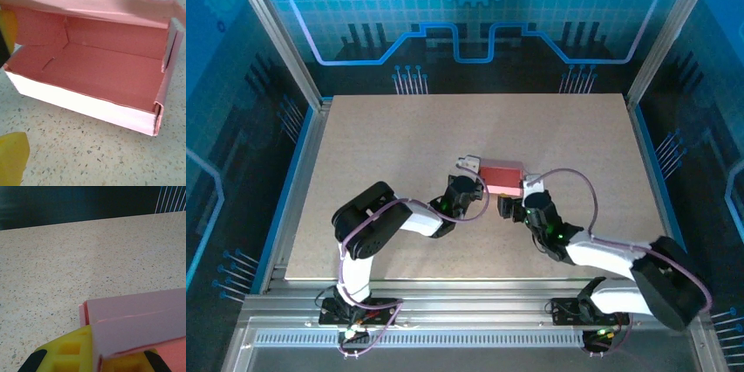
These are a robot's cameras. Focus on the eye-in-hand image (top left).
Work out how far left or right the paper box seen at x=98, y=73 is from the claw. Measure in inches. Just about 0.5 inches left.
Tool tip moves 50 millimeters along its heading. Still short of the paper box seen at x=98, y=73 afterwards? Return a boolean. true
